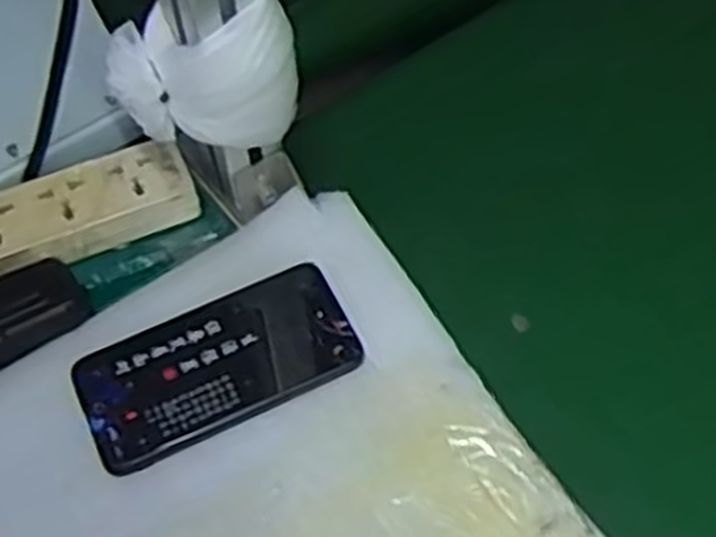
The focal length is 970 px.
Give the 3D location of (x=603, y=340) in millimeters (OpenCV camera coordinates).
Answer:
(200, 58, 788)

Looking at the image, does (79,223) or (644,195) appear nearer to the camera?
(79,223)

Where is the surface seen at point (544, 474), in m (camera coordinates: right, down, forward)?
(0.101, 0.111, 0.522)

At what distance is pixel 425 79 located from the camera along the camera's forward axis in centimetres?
72.5

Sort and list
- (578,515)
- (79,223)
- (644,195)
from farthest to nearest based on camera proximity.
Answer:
(644,195)
(79,223)
(578,515)

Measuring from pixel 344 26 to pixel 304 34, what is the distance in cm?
3.1

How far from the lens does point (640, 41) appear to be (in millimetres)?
711

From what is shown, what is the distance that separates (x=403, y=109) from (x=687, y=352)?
0.979 feet

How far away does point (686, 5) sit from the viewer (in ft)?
2.300

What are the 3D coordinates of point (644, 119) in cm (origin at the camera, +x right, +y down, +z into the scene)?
(21.5, -11.2, 72.6)

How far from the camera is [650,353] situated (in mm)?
778

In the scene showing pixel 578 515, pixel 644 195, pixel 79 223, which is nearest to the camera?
pixel 578 515

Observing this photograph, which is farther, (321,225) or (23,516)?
(321,225)

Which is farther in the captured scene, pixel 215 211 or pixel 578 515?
pixel 215 211

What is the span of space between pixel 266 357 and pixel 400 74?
0.272m

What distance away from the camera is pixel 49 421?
0.545m

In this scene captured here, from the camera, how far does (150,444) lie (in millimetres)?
531

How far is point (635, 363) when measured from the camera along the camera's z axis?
2.571ft

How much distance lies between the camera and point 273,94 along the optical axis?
0.527 meters

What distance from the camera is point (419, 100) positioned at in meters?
0.733

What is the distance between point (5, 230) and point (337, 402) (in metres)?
0.234

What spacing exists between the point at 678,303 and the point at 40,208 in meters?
0.482

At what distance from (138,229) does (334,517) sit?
0.225 m
